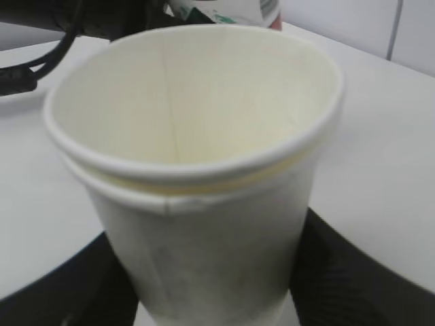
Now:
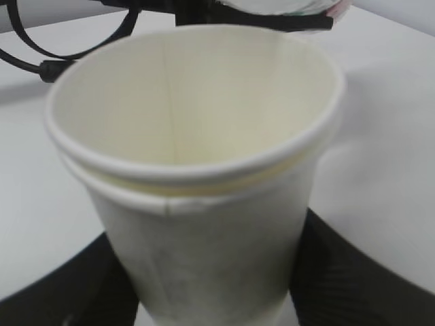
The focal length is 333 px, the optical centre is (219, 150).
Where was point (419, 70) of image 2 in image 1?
[360, 86]
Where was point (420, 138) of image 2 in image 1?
[359, 145]
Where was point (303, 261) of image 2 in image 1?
on the gripper
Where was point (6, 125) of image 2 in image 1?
out of view
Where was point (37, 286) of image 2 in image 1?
on the gripper
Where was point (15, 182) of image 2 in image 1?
out of view
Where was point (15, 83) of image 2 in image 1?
out of view
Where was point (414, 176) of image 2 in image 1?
[353, 177]
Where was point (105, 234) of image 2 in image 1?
on the gripper
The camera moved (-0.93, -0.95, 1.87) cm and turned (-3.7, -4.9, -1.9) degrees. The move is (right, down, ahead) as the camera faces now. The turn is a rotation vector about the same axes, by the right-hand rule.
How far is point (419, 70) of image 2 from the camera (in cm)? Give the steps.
In image 1: (360, 86)
Lens distortion: small
Corrected for the turn = (360, 86) rotated by (3.7, 4.9, 1.9) degrees = (400, 66)
Parallax in x = 400 − 419 = -19 px
Pixels from centre = 400 − 219 = 181 px
Depth = (focal length × move right − pixels from centre × move ahead) / parallax = (333 × (-0.93) − 181 × 1.87) / (-19) = (-309.69 − 338.47) / (-19) = -648.16 / (-19) = 34.1 cm
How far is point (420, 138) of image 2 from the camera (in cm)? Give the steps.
In image 1: (359, 145)
Lens distortion: small
Corrected for the turn = (359, 145) rotated by (3.7, 4.9, 1.9) degrees = (395, 128)
Parallax in x = 395 − 420 = -25 px
Pixels from centre = 395 − 219 = 176 px
Depth = (focal length × move right − pixels from centre × move ahead) / parallax = (333 × (-0.93) − 176 × 1.87) / (-25) = (-309.69 − 329.12) / (-25) = -638.81 / (-25) = 25.6 cm
